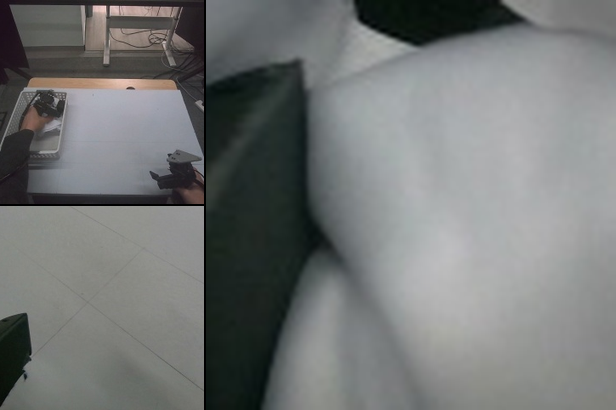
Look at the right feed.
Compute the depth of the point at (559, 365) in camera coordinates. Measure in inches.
It's 3.1 in away.
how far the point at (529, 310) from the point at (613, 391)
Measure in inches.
Close to 0.4 in.
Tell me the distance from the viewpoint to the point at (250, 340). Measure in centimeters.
8.2 cm.
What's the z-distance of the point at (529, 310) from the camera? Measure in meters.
Depth: 0.082 m.
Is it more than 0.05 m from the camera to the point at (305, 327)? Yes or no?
yes
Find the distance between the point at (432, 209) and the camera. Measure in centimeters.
8.9 cm.
